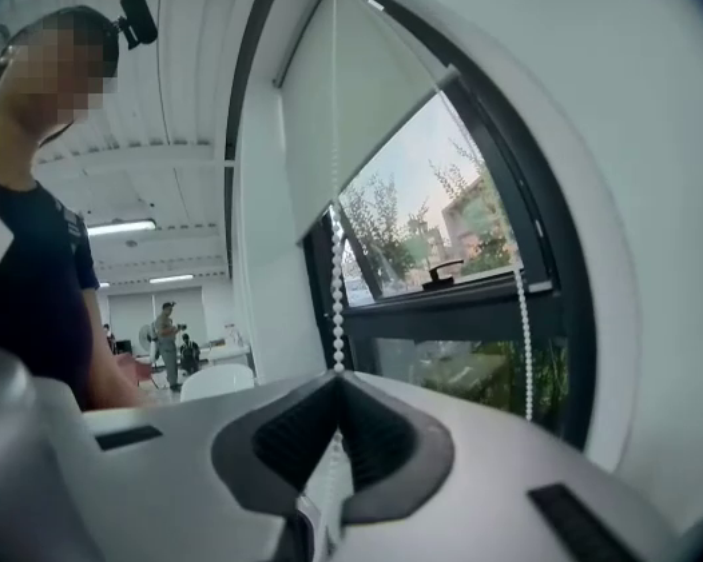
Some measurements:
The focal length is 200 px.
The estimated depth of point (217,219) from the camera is 2.7 m.
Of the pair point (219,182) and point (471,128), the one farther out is point (219,182).
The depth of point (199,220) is 2.6 m.
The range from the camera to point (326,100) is 0.5 m.
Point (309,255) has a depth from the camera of 0.8 m.
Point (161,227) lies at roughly 2.4 m from the camera.
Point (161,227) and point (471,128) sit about 3.9 m from each other.
